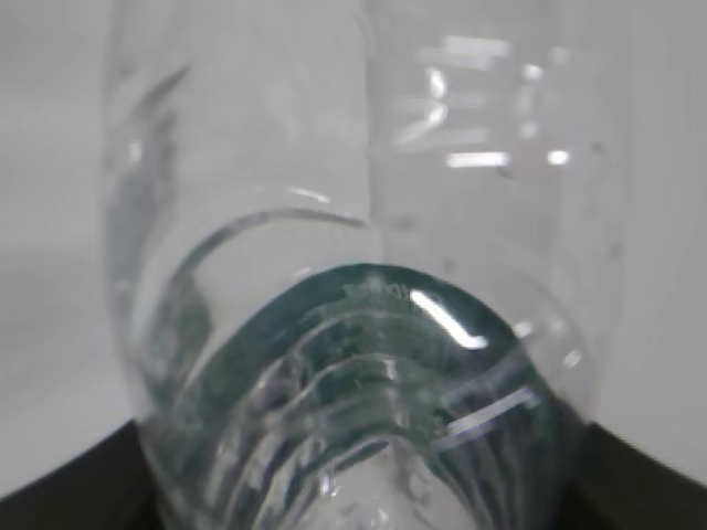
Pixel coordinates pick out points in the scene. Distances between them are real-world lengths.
dist point column 71, row 125 to point column 639, row 430?

34.7 cm

Estimate the real-world distance between point column 43, row 233 and point column 17, row 258.

1.7 cm

Does point column 43, row 211 lie beyond 10 cm of the camera? Reply YES or NO.

YES

How far off is point column 43, row 233 from whoever took this picture?

26.7 cm

Estimate the distance from the camera to point column 81, row 405.

27.1 cm

How far into the scene is point column 71, row 125, counting from the camera?

27.5 cm

